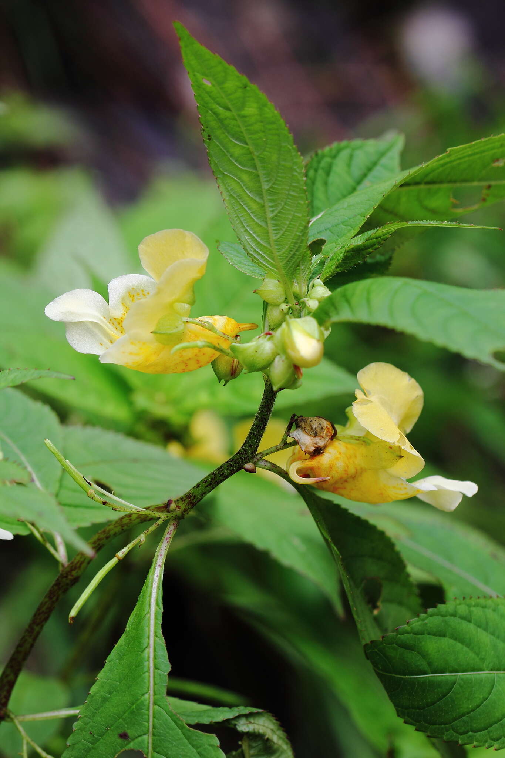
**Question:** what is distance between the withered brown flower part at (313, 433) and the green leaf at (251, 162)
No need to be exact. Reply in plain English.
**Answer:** Roughly 5 cm in a straight line.

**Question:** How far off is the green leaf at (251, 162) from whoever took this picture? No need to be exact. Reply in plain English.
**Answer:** The camera is 13 cm from the green leaf at (251, 162).

